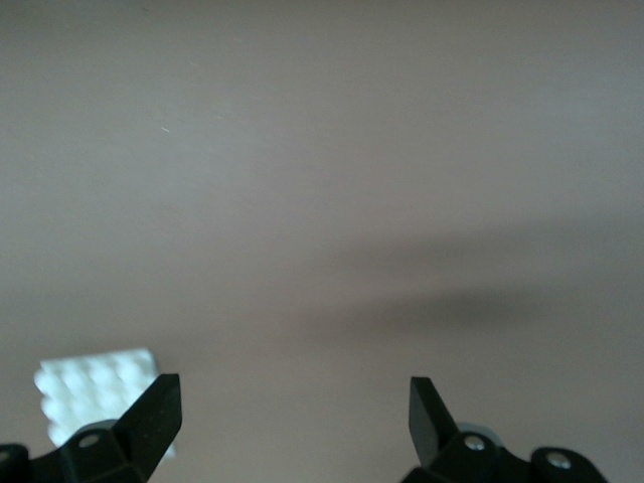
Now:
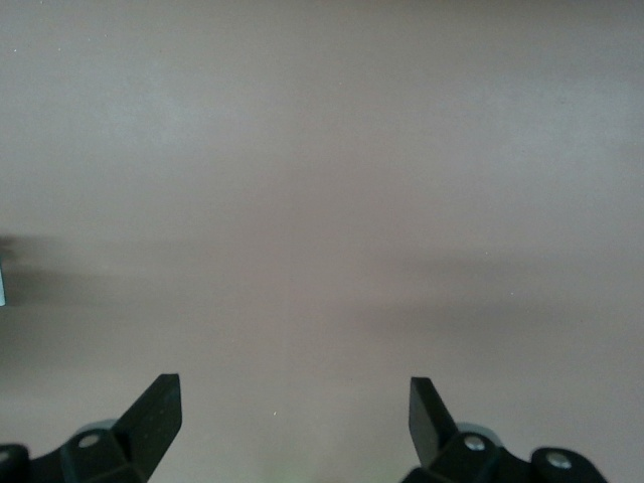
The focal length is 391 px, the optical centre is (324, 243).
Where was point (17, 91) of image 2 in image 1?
[171, 176]
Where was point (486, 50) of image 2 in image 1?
out of view
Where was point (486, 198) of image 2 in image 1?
out of view
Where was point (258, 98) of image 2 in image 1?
[485, 132]
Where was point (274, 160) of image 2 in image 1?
[514, 211]
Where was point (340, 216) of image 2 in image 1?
[612, 272]
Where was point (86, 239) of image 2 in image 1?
[269, 353]
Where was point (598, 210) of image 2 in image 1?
out of view
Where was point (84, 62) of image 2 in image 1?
[251, 125]
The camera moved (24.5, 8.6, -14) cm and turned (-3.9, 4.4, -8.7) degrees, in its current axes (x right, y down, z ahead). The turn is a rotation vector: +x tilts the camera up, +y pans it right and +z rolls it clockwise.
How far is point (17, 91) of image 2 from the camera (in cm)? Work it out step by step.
Match in image 1: (171, 176)
Lens distortion: small
With the camera's turn undone = (171, 176) rotated by (3.9, -4.4, 8.7) degrees = (147, 120)
Disparity in x = 147 - 17 = 130 px
Pixels from centre = 147 - 324 = -177 px
Depth = (focal length · move right - pixels from centre · move ahead) / disparity = (391 · 24.5 - (-177) · (-14)) / 130 = (9579.5 - 2478) / 130 = 7101.5 / 130 = 54.6 cm
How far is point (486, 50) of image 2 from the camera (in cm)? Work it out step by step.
Match in image 1: out of view, so can't triangulate
Estimated depth ≈ 53.6 cm
